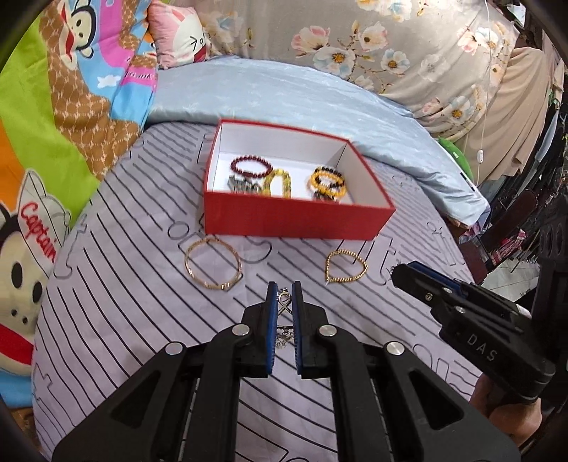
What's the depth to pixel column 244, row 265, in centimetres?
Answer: It's 22.9 cm away.
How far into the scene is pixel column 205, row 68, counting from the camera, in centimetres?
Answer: Estimated at 63.7 cm.
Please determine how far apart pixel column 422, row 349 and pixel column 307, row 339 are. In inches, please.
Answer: Straight line: 9.3 in.
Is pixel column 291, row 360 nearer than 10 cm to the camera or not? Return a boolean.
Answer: False
